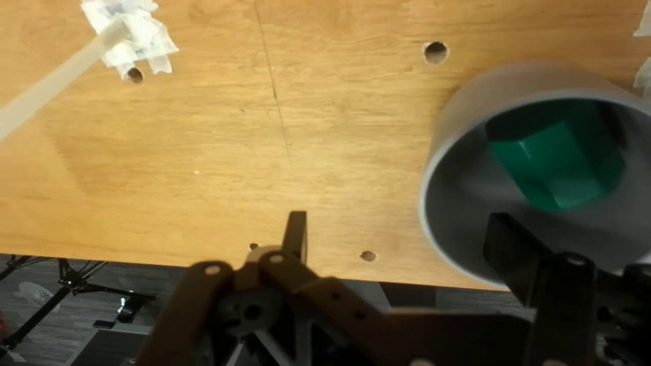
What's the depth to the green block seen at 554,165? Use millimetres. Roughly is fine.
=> 144
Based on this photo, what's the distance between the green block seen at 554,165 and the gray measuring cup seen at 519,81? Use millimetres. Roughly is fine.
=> 38
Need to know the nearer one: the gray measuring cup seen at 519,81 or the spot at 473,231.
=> gray measuring cup seen at 519,81
